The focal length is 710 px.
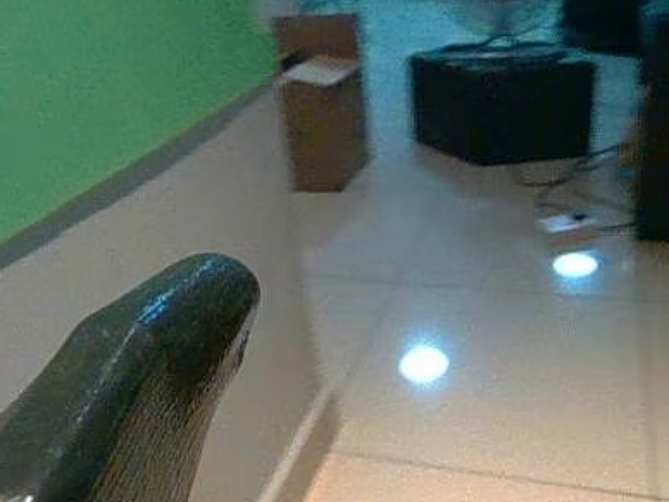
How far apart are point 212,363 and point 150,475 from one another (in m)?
0.019

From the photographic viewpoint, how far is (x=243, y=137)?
0.849 meters

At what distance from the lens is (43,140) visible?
53.2 cm

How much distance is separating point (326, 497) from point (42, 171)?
0.700 meters

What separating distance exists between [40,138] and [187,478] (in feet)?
1.625

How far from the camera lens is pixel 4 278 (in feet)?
1.681

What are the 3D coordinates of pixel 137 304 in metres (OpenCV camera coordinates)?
(-0.022, 0.006, 0.083)

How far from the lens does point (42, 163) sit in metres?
0.533

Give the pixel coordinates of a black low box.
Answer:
[499, 106]

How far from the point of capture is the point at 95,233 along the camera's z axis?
1.969ft

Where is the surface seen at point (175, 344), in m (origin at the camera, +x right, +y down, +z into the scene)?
(-0.017, 0.010, 0.080)

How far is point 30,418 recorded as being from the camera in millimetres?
67

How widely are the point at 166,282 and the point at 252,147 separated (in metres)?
0.793

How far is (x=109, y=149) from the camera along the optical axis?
0.603 meters

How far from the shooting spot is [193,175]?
0.747 m
